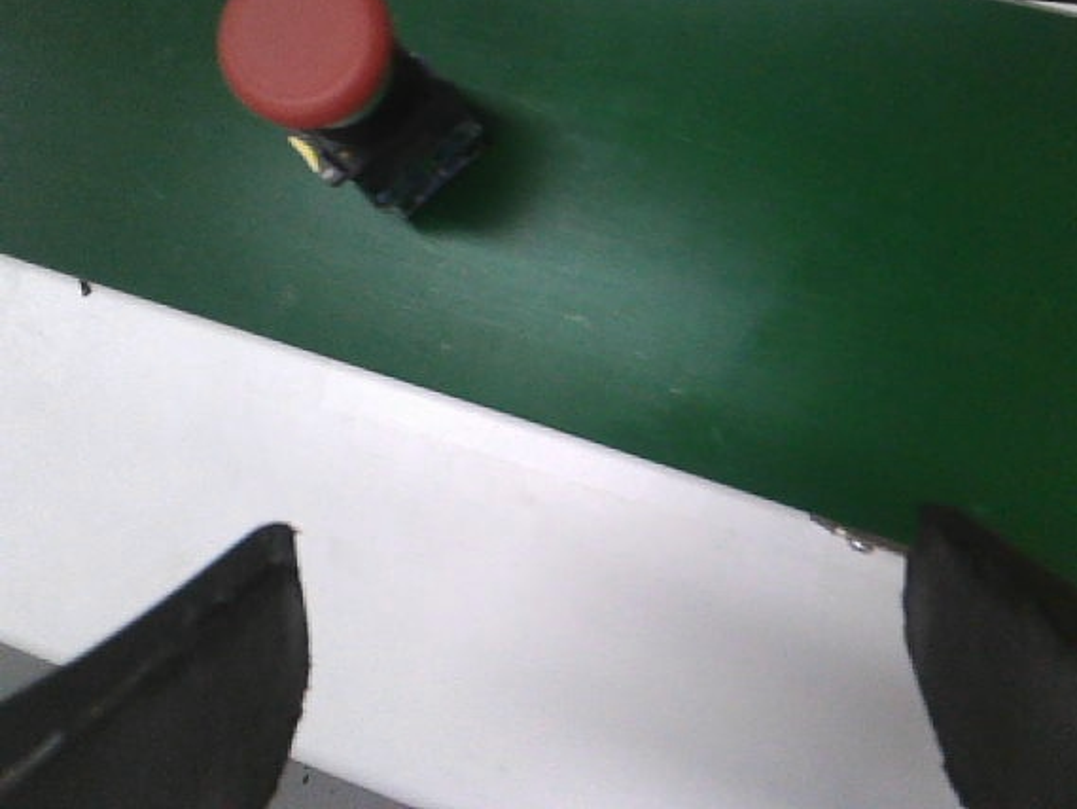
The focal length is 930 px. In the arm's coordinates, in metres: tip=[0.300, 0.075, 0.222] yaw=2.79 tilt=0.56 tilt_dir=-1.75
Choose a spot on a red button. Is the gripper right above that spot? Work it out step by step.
Red button: pixel (305, 27)
Spot straight below the gripper: (687, 542)
Offset right in the picture ≈ -0.066 m
Offset up in the picture ≈ 0.107 m
Picture right, in the arm's axes = (cos(yaw), sin(yaw)) = (cos(2.79), sin(2.79)) = (-0.939, 0.344)
Picture up, in the arm's axes = (-sin(yaw), cos(yaw)) = (-0.344, -0.939)
Move = offset right * picture right + offset up * picture up = -0.066 * (-0.939, 0.344) + 0.107 * (-0.344, -0.939) = (0.025, -0.123) m
New position = tip + move = (0.300, 0.075) + (0.025, -0.123) = (0.325, -0.048) m
Distance to move = sqrt(0.025^2 + (-0.123)^2) = 0.126 m
Lined up (within 0.02 m)? 0.126 >= 0.02, so no
